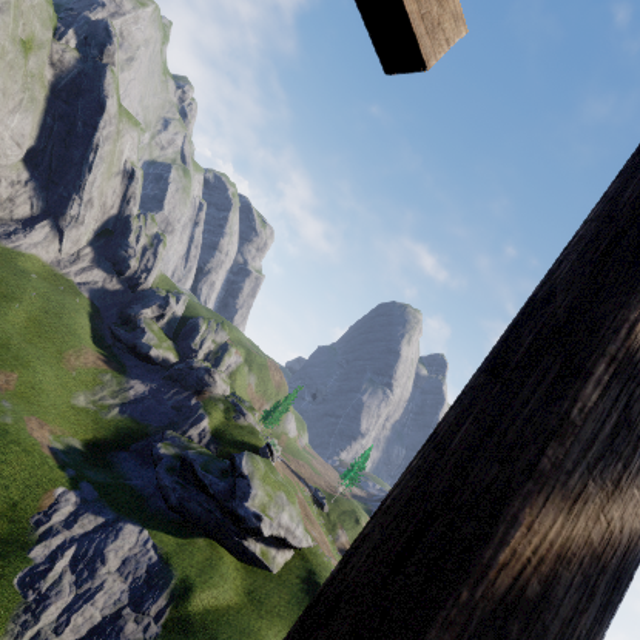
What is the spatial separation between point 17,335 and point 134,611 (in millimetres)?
34858

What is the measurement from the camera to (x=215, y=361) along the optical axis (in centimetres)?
7918

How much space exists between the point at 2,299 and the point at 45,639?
40491 mm

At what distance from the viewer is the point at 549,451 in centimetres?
76

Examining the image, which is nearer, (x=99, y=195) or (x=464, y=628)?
(x=464, y=628)

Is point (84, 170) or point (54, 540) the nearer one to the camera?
point (54, 540)

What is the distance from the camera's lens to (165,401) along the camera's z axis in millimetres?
65119

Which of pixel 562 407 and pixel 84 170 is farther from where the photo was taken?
pixel 84 170

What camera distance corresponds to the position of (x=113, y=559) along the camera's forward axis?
40.2 m

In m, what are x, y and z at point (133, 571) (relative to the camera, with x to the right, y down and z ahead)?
(-13.94, 18.61, 40.08)

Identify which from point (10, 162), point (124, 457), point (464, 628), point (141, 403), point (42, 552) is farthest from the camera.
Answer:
point (10, 162)

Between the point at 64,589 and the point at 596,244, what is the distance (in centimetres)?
4456

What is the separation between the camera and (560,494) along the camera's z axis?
0.77 m

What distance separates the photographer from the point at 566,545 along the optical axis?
2.59 ft

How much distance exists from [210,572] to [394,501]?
4690 centimetres

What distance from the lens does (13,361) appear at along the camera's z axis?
54.1 meters

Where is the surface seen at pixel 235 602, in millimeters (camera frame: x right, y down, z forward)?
(-6588, 21999, 41982)

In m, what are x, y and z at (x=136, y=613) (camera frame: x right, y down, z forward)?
(-12.82, 20.35, 37.82)

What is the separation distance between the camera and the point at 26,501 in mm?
41038

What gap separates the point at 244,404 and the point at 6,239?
130 ft

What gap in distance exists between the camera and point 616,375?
0.80m

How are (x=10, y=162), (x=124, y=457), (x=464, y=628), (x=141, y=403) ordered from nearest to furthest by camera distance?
(x=464, y=628) < (x=124, y=457) < (x=141, y=403) < (x=10, y=162)

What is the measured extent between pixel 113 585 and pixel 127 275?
52.5 meters
